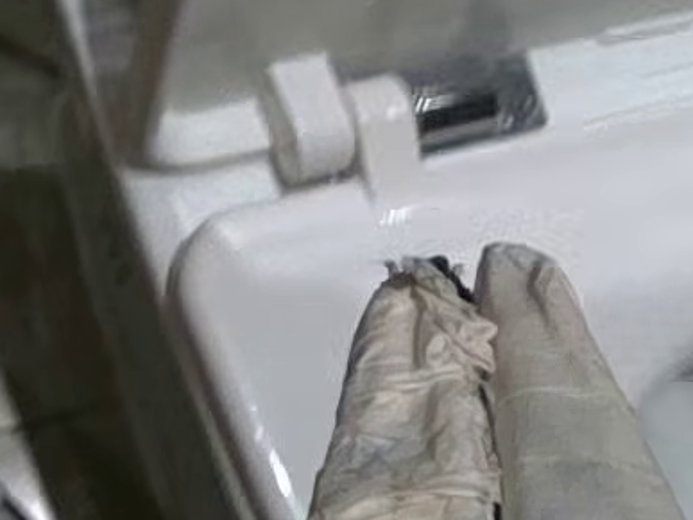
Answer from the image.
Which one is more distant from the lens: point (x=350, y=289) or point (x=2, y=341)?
Point (x=2, y=341)
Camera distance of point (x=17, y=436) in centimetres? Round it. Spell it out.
Seventy-two centimetres
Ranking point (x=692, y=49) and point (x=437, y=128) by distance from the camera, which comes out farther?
Point (x=692, y=49)
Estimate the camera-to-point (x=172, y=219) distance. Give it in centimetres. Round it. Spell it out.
Thirty-six centimetres
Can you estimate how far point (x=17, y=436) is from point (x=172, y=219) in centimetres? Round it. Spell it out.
Forty-two centimetres
